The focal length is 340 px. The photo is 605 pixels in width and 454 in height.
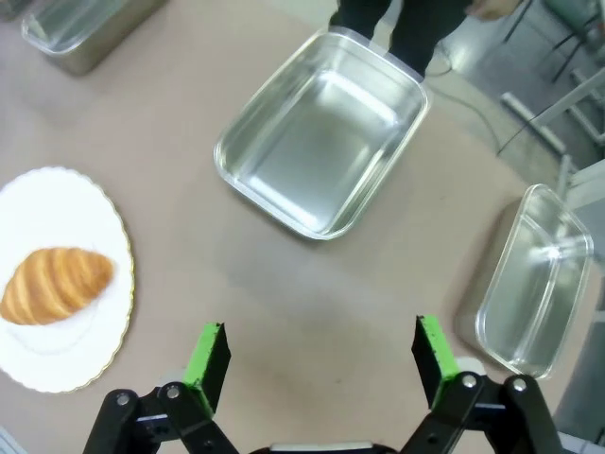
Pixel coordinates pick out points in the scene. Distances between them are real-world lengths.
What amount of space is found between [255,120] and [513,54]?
82.40 inches

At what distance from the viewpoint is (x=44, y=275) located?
22.9cm

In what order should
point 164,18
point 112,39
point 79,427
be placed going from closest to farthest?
1. point 79,427
2. point 112,39
3. point 164,18

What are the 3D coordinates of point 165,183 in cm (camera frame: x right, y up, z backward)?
(-13.0, 4.9, -30.2)

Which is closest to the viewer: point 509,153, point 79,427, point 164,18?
point 79,427

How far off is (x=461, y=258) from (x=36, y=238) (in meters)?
0.436

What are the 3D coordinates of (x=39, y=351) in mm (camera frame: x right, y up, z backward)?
(-260, -115, -250)

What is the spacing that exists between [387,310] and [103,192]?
0.951 ft

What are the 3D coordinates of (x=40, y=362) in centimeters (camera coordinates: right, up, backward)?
(-25.7, -12.6, -24.6)

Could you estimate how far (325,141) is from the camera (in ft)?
1.076

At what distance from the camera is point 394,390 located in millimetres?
293

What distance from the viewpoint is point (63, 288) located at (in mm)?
236

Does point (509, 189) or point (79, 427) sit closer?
point (79, 427)

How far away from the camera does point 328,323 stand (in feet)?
0.978

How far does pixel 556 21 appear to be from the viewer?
174.0cm

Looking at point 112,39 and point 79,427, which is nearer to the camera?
point 79,427

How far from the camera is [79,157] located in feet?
0.969

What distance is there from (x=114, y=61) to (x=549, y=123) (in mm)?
2061

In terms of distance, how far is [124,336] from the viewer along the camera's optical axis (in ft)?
0.895

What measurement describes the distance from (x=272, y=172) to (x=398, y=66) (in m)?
0.159

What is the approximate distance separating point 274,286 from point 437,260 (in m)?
0.161

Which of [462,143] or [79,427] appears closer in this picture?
[79,427]

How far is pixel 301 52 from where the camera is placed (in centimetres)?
28.1
